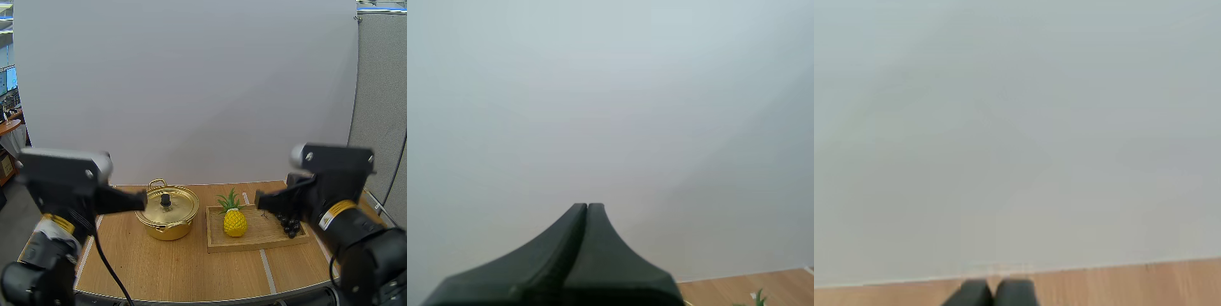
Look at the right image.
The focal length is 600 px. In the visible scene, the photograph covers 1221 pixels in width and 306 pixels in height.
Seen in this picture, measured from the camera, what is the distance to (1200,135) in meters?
0.512

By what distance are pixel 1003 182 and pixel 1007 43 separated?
130 mm

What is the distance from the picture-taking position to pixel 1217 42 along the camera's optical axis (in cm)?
47.3

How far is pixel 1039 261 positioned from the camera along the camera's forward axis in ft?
1.900

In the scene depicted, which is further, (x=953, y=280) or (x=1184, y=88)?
(x=953, y=280)

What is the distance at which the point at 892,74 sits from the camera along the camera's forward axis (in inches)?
19.77

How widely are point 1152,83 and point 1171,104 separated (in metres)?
0.026

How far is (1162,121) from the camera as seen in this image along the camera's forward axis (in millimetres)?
508

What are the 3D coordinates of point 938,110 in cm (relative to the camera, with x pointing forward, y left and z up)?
(51.5, 6.6, 3.6)

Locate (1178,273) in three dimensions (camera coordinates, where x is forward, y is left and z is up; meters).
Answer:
(0.552, -0.152, -0.113)

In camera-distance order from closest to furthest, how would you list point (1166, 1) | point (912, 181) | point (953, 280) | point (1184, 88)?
point (1166, 1) → point (1184, 88) → point (912, 181) → point (953, 280)

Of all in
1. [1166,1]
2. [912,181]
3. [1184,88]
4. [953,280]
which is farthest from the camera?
[953,280]

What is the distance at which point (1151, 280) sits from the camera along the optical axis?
54.8 cm

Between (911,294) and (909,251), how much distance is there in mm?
40

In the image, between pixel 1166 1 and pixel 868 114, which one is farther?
pixel 868 114

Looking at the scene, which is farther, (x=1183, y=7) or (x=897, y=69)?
(x=897, y=69)

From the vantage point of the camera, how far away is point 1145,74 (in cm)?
48.9

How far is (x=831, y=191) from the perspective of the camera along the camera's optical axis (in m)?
0.558

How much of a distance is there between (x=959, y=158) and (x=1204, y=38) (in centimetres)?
23.3

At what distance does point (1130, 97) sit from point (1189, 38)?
0.225ft

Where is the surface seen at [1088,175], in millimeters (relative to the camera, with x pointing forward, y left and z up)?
(535, -65, -20)

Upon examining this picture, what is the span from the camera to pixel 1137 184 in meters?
0.536

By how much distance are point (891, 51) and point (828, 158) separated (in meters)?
0.120
